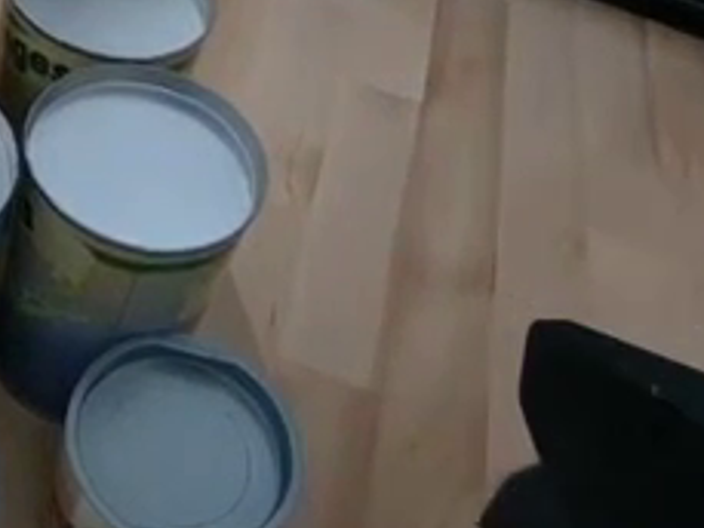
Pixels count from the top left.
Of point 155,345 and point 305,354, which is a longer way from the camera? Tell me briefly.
Between point 155,345 and point 305,354, the object deeper in the scene is point 305,354.
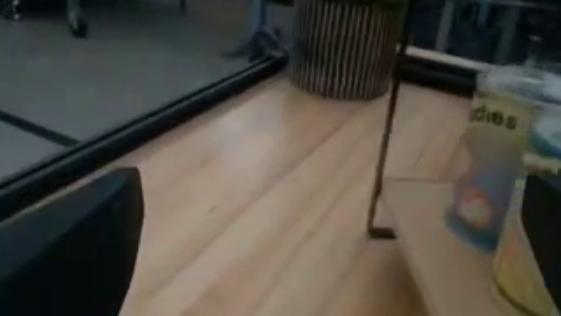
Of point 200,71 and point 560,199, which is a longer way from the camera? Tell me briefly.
Between point 200,71 and point 560,199, the object deeper in the scene is point 200,71.
